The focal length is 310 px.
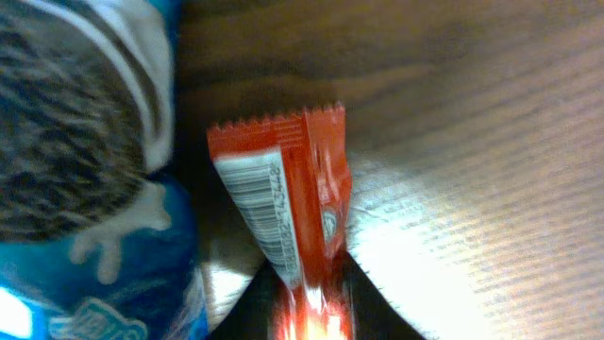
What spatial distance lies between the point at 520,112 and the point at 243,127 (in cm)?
7.1

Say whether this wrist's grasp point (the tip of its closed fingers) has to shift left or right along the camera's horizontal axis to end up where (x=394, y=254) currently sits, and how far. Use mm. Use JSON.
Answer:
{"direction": "right", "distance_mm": 30}

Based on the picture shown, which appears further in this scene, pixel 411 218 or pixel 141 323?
pixel 411 218

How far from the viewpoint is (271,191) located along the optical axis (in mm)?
75

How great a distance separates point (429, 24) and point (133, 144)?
0.069 m

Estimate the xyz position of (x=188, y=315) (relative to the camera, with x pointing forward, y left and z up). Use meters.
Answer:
(0.080, 0.029, -0.039)

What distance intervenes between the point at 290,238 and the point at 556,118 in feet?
0.251

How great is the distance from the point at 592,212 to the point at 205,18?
4.75 inches

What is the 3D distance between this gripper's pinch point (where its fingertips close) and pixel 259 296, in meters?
0.026

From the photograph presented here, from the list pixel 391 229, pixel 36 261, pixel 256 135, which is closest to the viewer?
pixel 36 261

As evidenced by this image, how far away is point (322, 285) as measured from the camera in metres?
0.083

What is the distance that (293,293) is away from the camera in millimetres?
84

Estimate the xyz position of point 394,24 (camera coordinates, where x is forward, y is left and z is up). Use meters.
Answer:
(0.071, -0.022, 0.033)

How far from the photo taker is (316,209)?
0.077 m

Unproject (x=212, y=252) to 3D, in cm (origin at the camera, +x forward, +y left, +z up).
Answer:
(9.4, 2.6, -2.6)

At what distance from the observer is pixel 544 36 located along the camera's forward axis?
7.2 centimetres

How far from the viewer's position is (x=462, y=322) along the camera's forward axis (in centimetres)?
10.7

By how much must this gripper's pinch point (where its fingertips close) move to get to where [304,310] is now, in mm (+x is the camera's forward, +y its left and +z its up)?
(-10, -2, -5)

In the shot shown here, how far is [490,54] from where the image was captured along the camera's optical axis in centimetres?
7.3

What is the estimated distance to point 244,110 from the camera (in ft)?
0.254

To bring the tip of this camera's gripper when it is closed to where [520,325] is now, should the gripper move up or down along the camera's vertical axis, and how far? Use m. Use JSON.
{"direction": "down", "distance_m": 0.021}

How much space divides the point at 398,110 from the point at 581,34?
0.149ft

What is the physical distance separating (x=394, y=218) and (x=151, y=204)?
6.5 cm

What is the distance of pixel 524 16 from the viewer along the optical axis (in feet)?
0.231

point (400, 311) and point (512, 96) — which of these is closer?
point (512, 96)

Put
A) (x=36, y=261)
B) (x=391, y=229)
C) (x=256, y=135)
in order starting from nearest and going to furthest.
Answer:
(x=36, y=261) < (x=256, y=135) < (x=391, y=229)

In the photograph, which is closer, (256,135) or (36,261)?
(36,261)
